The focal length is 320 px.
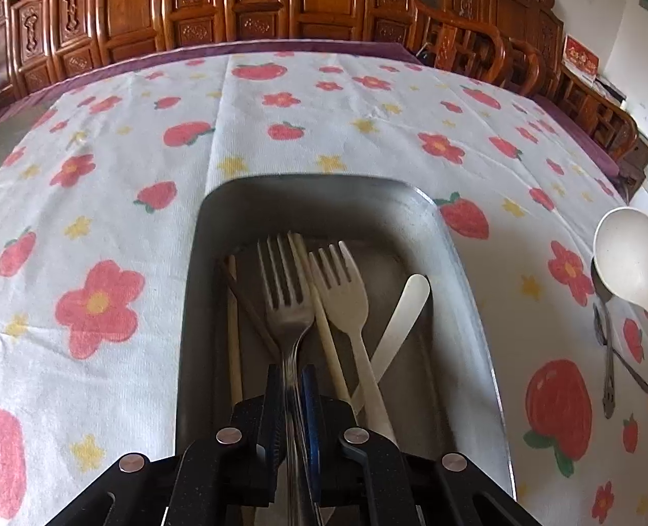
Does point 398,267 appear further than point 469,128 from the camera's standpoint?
No

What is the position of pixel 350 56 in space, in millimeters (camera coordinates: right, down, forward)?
(56, -372, 478)

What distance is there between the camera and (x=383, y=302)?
7.23 inches

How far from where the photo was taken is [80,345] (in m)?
0.14

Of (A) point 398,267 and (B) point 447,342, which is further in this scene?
(A) point 398,267

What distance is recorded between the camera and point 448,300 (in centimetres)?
14.8

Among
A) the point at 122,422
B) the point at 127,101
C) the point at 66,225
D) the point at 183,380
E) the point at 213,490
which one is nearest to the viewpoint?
the point at 213,490

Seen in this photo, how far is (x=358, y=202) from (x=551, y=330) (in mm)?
175

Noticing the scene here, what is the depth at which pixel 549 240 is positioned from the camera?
9.86 inches

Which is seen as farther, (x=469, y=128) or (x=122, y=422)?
(x=469, y=128)

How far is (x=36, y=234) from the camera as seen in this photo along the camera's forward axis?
187 mm

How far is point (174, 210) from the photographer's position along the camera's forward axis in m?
0.21

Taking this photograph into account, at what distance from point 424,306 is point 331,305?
0.181ft

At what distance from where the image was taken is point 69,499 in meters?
0.09

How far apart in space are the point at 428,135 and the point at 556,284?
0.670ft

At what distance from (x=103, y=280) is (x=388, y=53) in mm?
1077

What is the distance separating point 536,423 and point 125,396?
245mm

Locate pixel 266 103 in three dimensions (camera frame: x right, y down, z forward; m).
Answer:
(-0.061, -0.184, 0.324)

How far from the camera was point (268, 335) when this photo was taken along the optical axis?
16.0 centimetres

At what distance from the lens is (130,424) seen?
12.3cm

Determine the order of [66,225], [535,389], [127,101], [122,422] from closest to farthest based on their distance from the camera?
[122,422] → [535,389] → [66,225] → [127,101]

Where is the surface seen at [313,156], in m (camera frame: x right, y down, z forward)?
(-0.008, -0.094, 0.265)

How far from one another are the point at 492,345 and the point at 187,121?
1.123 feet
